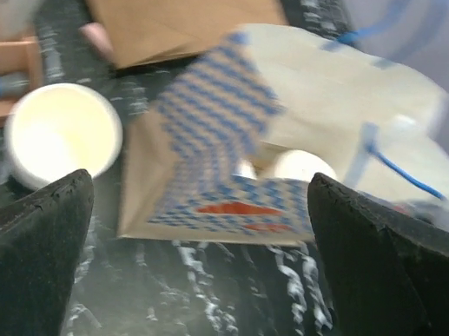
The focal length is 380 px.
**Question:** Please report the distance between the fingertips and the blue-checked paper bag seen at (x=200, y=129). Roughly is fine.
**Answer:** ~21 cm.

